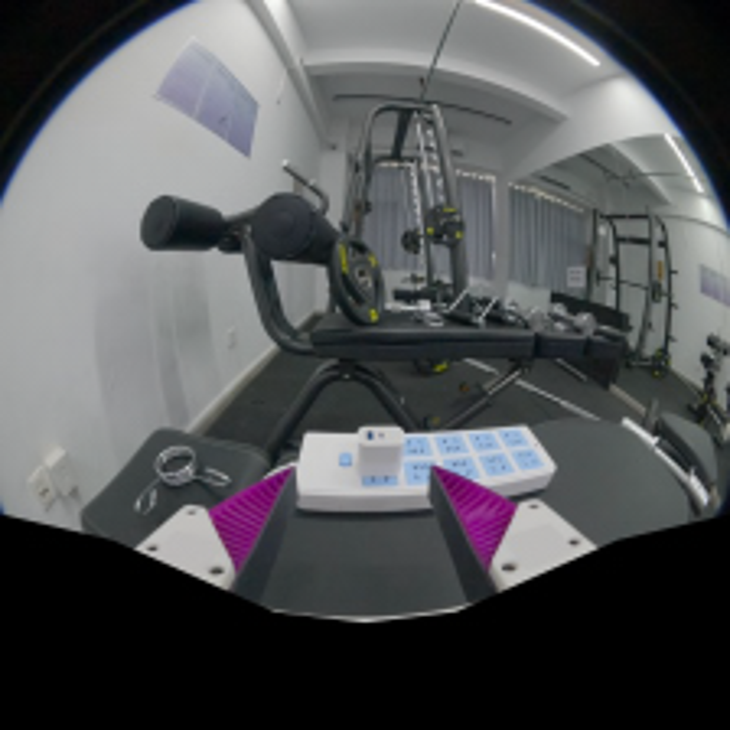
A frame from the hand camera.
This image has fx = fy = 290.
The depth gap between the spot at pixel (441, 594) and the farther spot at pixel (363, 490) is 9.2 centimetres.
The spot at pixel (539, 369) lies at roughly 222.7 centimetres from the camera.
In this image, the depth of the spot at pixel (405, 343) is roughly 70.6 centimetres.
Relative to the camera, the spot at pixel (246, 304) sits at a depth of 167.1 centimetres.
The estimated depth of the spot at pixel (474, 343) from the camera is 72.5 centimetres.
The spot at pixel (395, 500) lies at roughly 25.5 centimetres from the camera.
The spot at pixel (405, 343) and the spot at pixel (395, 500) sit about 49.2 centimetres from each other.
